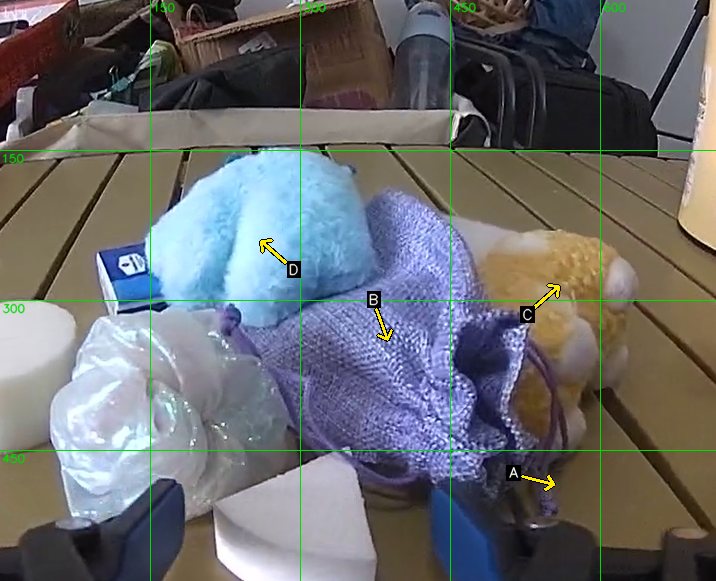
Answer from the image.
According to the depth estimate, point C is 8.5 inches from the camera.
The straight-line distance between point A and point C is 2.6 inches.
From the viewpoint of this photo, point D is 9.3 inches away.
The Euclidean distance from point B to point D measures 2.8 inches.
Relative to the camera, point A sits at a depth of 8.0 inches.
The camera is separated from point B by 7.5 inches.
